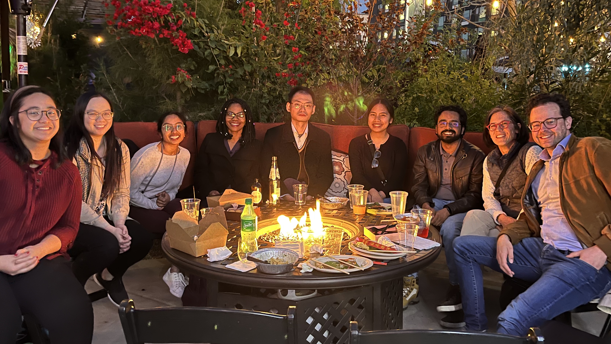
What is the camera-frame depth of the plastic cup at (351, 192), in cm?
317.5
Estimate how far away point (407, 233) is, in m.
2.320
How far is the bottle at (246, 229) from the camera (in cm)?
236.9
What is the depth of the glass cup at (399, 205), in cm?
299.2
